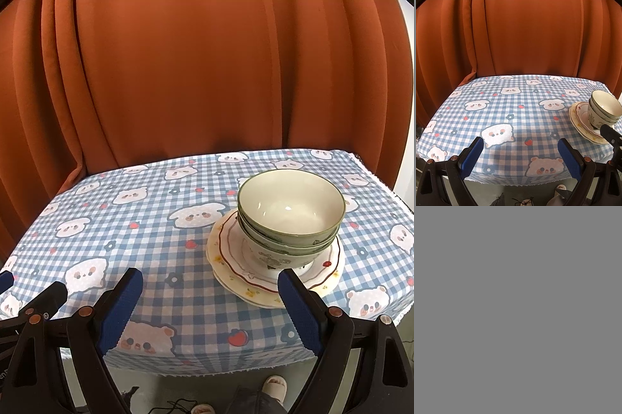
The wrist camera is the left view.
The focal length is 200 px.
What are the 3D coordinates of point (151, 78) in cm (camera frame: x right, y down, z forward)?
(-16.9, -39.9, 49.4)

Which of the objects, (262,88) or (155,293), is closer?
(155,293)

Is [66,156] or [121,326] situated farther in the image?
[66,156]

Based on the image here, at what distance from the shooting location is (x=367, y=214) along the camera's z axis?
34.9 cm

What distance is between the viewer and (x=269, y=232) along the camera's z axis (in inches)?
6.89

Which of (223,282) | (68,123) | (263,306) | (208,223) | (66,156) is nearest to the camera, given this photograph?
(263,306)

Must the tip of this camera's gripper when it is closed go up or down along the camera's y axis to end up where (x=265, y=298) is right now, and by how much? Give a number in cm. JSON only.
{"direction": "down", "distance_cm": 5.9}

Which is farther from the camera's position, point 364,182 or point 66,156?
point 66,156

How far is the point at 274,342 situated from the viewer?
18.7 centimetres

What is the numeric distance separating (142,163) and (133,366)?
0.633m

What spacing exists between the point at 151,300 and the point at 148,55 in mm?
635

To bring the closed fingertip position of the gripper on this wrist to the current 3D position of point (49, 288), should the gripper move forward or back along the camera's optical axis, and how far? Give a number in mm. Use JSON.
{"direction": "back", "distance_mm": 26}

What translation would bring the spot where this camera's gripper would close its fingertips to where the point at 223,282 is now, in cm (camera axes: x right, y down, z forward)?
(1.7, 4.9, 10.2)

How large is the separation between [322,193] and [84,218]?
52.1 cm

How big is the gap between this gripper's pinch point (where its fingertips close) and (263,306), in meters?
0.115

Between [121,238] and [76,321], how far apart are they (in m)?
0.326

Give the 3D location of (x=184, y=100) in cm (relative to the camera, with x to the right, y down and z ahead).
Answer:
(-7.3, -33.5, 55.1)

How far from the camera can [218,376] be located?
2.126 ft

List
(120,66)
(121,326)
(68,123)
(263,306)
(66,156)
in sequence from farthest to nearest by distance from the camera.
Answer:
1. (66,156)
2. (68,123)
3. (120,66)
4. (263,306)
5. (121,326)

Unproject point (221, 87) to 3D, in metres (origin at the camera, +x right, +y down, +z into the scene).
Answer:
(0.044, -0.371, 0.525)

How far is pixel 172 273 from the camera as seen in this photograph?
0.292 metres

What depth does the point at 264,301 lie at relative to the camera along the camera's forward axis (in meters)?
0.197

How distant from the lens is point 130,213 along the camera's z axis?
43.9cm

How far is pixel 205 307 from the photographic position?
240 mm

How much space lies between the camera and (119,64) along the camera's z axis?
448 mm

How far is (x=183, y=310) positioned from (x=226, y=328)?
2.46 inches

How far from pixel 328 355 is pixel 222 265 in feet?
0.662
